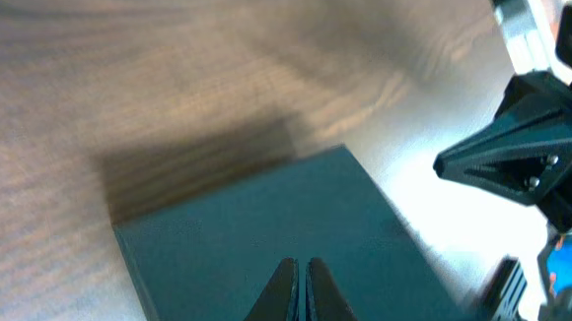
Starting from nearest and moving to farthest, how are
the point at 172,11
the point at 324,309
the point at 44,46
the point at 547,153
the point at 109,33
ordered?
the point at 324,309
the point at 547,153
the point at 44,46
the point at 109,33
the point at 172,11

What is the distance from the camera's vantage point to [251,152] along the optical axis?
351mm

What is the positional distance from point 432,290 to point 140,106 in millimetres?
298

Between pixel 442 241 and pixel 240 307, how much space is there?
39.6cm

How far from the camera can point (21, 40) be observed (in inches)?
10.25

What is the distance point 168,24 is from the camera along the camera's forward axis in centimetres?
32.3

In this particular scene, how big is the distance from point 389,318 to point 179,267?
15.9 centimetres

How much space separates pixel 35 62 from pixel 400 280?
1.122ft

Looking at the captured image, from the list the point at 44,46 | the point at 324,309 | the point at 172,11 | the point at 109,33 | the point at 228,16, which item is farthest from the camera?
the point at 228,16

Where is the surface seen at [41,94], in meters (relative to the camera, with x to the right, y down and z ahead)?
(-0.194, -0.053, 0.262)

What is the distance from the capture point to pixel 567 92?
7.81 inches

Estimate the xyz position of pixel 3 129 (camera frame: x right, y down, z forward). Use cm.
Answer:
(-21.1, -2.3, 24.7)

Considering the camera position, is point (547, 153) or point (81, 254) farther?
point (81, 254)

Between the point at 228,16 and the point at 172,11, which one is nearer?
the point at 172,11

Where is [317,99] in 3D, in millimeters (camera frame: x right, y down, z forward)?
(40, -77, 409)

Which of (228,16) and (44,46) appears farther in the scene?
(228,16)

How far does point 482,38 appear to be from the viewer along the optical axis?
2.230 ft

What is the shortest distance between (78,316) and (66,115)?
160 millimetres

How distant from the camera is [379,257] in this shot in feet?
0.866

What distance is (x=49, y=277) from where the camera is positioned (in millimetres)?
248

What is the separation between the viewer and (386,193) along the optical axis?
0.449 metres

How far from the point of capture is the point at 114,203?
0.910 feet

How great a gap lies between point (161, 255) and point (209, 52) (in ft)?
0.699
